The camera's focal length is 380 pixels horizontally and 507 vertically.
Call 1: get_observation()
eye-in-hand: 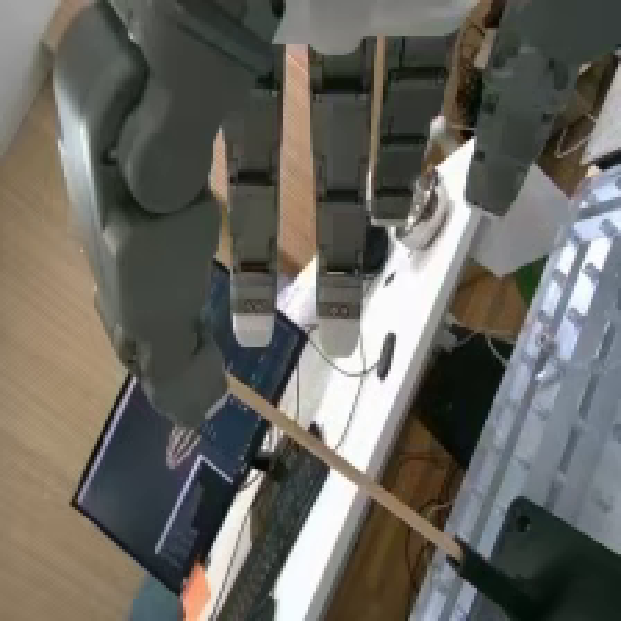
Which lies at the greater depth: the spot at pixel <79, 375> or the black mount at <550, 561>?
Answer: The spot at pixel <79, 375>.
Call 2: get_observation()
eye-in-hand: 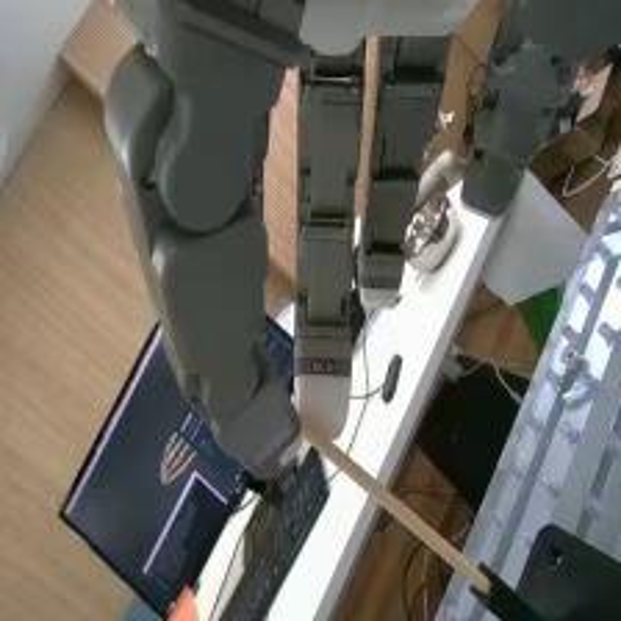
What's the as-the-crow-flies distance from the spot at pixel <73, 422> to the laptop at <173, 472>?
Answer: Around 188.7 cm.
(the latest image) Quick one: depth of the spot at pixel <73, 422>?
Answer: Around 230.7 cm.
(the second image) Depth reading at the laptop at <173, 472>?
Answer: Around 84.0 cm.
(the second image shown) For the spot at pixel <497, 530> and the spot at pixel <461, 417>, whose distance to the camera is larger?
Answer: The spot at pixel <461, 417>.
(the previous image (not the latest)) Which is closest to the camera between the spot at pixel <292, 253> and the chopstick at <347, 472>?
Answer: The chopstick at <347, 472>.
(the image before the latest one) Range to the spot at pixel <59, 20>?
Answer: Around 206.1 cm.
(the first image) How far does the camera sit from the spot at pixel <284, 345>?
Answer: Around 87.6 cm.
